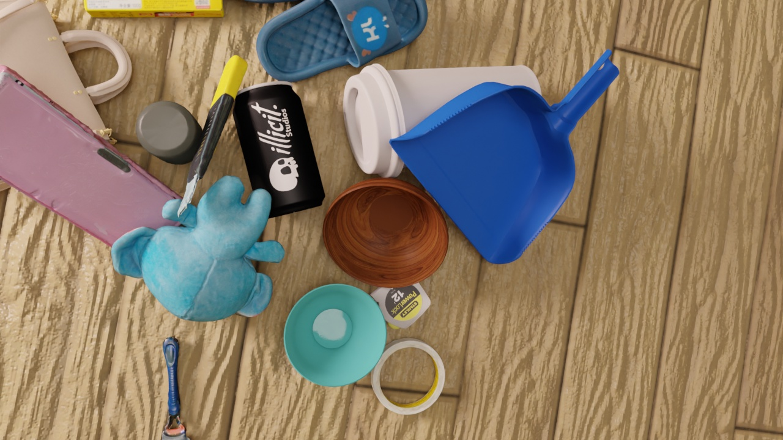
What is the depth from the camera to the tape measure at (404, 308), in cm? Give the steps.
Edges: (379, 287), (407, 328)
True size across the view ≈ 6.2 cm
Size in the image = √((407 − 379)² + (328 − 287)²) = 50 px
Focal length ≈ 560 px
Depth = focal length × true size / size in the image = 560 × 6.2 / 50 = 69.4 cm
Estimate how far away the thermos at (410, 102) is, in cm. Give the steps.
Edges: (357, 165), (528, 67)
True size across the view ≈ 23.8 cm
Size in the image = √((528 − 357)² + (165 − 67)²) = 197 px
Depth = focal length × true size / size in the image = 560 × 23.8 / 197 = 67.7 cm
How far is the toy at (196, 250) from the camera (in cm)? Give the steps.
Edges: (110, 251), (284, 250)
True size across the view ≈ 19.4 cm
Size in the image = √((284 − 110)² + (251 − 250)²) = 174 px
Depth = focal length × true size / size in the image = 560 × 19.4 / 174 = 62.4 cm
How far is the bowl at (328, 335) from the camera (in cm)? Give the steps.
Edges: (335, 284), (335, 387)
True size across the view ≈ 12.6 cm
Size in the image = 387 − 284 = 103 px
Depth = focal length × true size / size in the image = 560 × 12.6 / 103 = 68.5 cm
